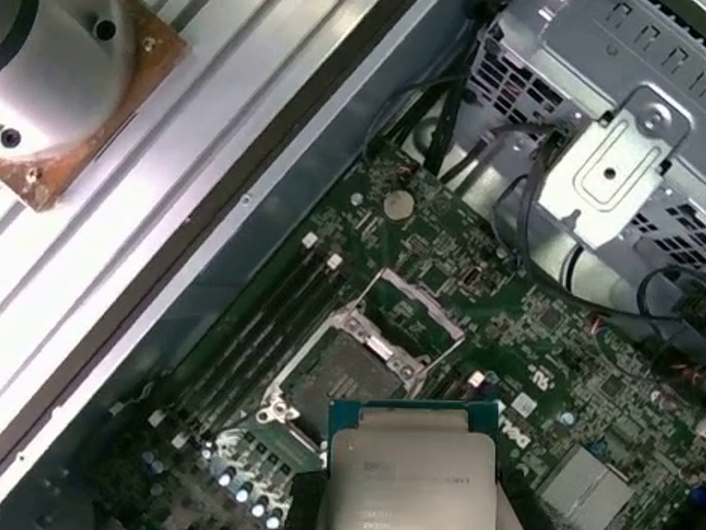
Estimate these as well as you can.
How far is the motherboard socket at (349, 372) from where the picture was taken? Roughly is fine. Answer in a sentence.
From the viewpoint of this photo, the motherboard socket at (349, 372) is 38 centimeters away.
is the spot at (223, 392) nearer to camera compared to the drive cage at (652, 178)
no
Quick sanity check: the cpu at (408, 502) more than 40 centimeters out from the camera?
no
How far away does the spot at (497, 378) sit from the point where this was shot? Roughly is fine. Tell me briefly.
The spot at (497, 378) is at a depth of 38 centimeters.
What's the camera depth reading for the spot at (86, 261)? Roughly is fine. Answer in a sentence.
Relative to the camera, the spot at (86, 261) sits at a depth of 42 centimeters.
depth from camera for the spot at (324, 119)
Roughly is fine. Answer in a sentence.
In camera coordinates, the spot at (324, 119) has a depth of 24 centimeters.
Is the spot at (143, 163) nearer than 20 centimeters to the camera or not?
no
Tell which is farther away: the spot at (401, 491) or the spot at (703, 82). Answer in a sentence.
Between the spot at (401, 491) and the spot at (703, 82), the more distant from the lens is the spot at (703, 82).
